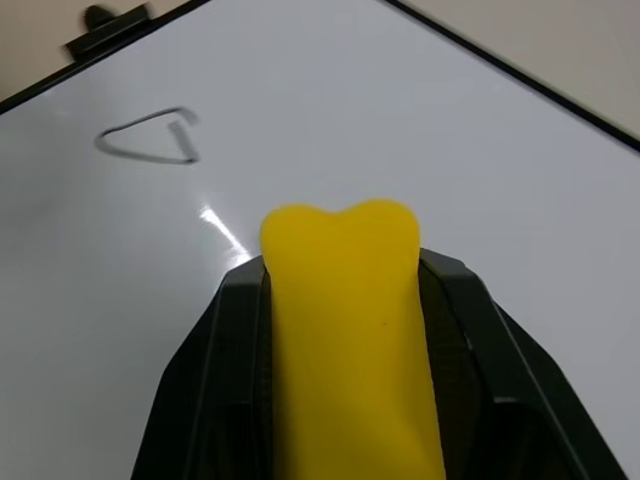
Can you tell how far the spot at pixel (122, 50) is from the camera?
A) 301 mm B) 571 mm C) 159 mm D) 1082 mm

C

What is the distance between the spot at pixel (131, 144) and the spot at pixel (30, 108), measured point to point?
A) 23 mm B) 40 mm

B

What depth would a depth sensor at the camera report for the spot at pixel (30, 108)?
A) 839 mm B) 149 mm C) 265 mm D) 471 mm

B

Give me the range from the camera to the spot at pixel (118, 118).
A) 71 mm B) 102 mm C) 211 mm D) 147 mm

D

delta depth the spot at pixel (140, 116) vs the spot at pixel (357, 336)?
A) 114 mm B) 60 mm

B

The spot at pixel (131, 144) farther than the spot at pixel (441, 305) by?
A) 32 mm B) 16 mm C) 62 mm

C

